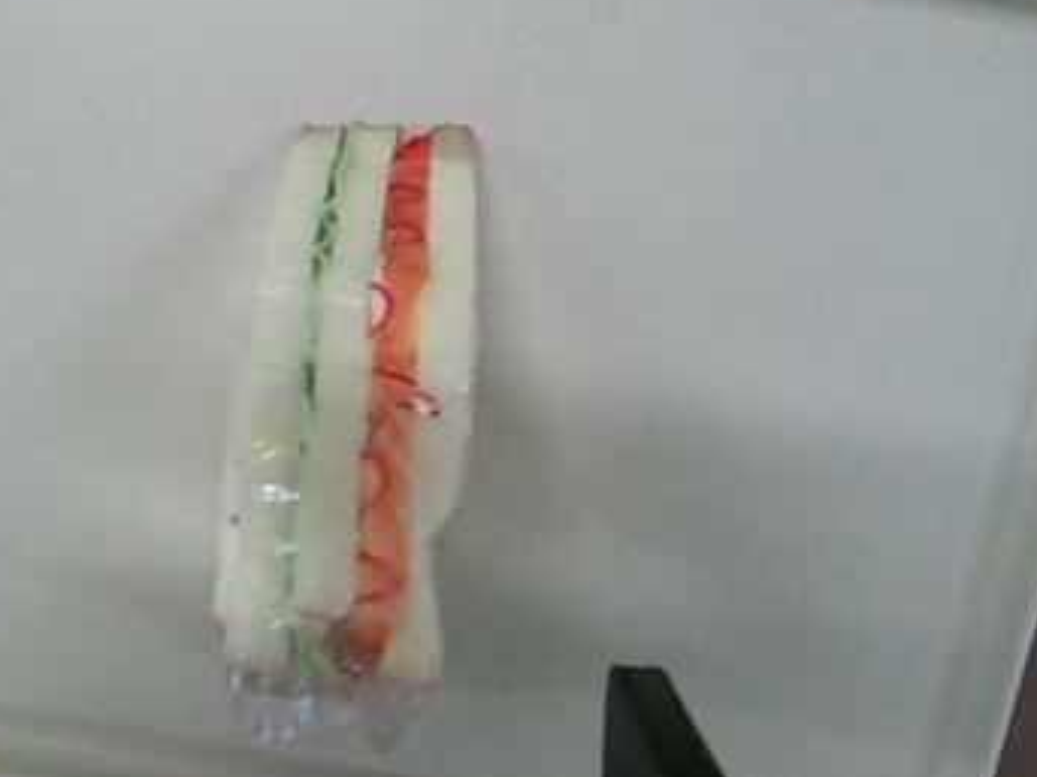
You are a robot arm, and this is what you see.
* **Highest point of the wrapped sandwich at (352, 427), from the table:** 7.2 cm
